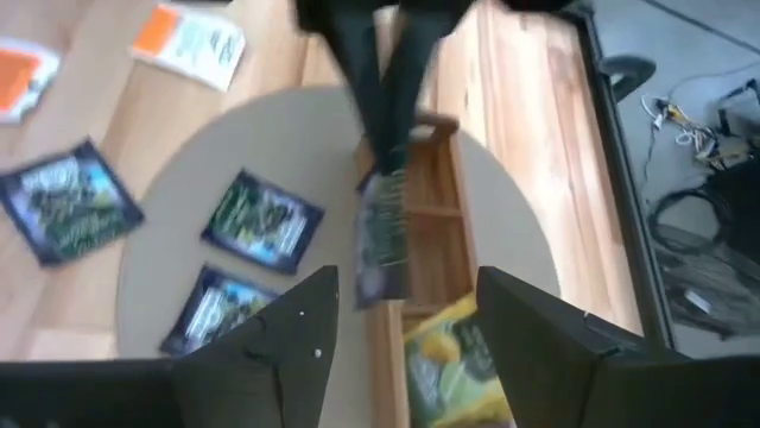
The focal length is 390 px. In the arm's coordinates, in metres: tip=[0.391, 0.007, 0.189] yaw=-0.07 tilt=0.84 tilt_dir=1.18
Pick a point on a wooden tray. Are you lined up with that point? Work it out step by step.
Wooden tray: at (442, 257)
Where the gripper would land if lowered vertically: (385, 298)
Gap right in the picture: about 0.111 m
Gap up in the picture: about 0.077 m
Picture right, in the arm's axes = (cos(yaw), sin(yaw)) = (cos(-0.07), sin(-0.07)) = (0.998, -0.070)
Picture up, in the arm's axes = (-sin(yaw), cos(yaw)) = (0.070, 0.998)
Move = gap right * picture right + gap up * picture up = 0.111 * (0.998, -0.070) + 0.077 * (0.070, 0.998) = (0.116, 0.069) m
Goal = tip + move = (0.391, 0.007) + (0.116, 0.069) = (0.507, 0.076) m
Length of the move = sqrt(0.116^2 + 0.069^2) = 0.135 m
Lined up (within 0.02 m)? 0.135 >= 0.02, so no
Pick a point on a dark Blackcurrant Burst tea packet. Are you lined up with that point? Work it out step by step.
Dark Blackcurrant Burst tea packet: at (226, 299)
Where the gripper would land if lowered vertically: (385, 298)
Gap right in the picture: about -0.058 m
Gap up in the picture: about 0.029 m
Picture right, in the arm's axes = (cos(yaw), sin(yaw)) = (cos(-0.07), sin(-0.07)) = (0.998, -0.070)
Picture up, in the arm's axes = (-sin(yaw), cos(yaw)) = (0.070, 0.998)
Move = gap right * picture right + gap up * picture up = -0.058 * (0.998, -0.070) + 0.029 * (0.070, 0.998) = (-0.056, 0.033) m
Goal = tip + move = (0.391, 0.007) + (-0.056, 0.033) = (0.335, 0.040) m
Length of the move = sqrt((-0.056)^2 + 0.033^2) = 0.065 m
Lined up (within 0.02 m)? 0.065 >= 0.02, so no
